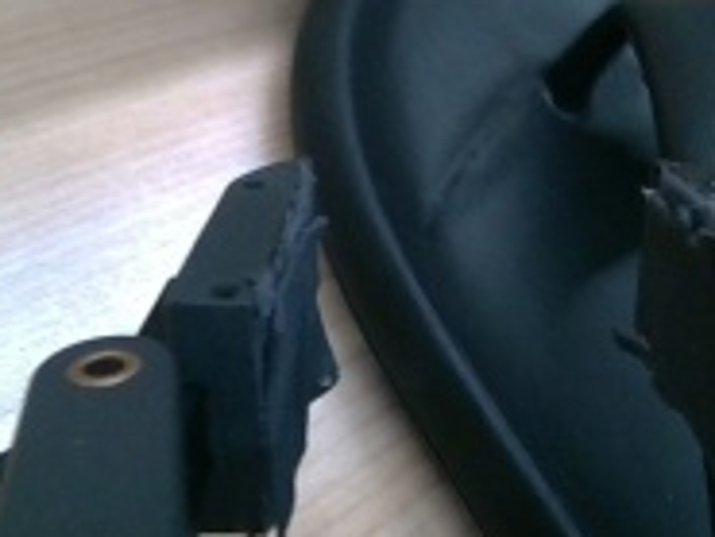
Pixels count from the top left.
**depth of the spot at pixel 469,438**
15.1 centimetres

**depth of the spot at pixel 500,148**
17.8 centimetres

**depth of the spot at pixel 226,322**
7.6 centimetres

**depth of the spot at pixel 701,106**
14.3 centimetres

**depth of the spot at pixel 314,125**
16.7 centimetres

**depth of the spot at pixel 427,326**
15.4 centimetres

